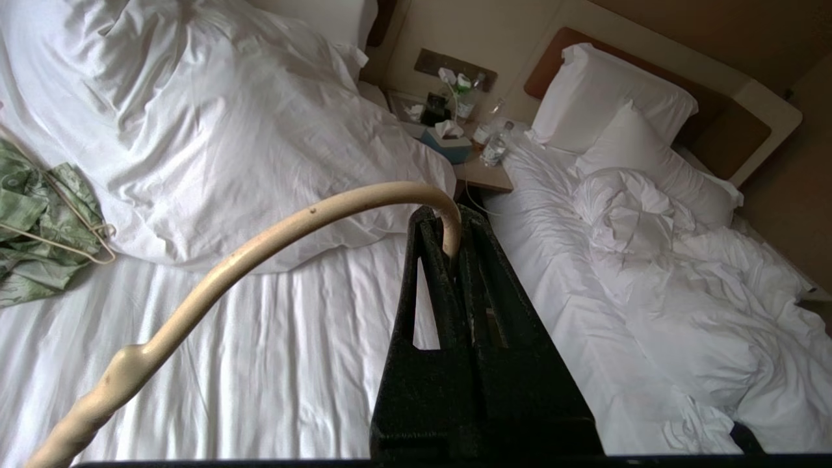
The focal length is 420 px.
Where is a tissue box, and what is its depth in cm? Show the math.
Position in the image: (455, 147)
Endpoints: (428, 128), (468, 157)
Size in the image = √((468 - 428)² + (157 - 128)²) = 49 px
True size ≈ 18.4 cm
Distance = focal length · true size / size in the image = 420 · 18.4 / 49 = 157.7 cm
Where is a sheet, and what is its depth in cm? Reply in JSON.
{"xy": [261, 392], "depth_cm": 69.8}
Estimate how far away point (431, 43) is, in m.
1.571
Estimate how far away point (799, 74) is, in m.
2.064
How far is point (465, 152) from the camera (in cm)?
154.3
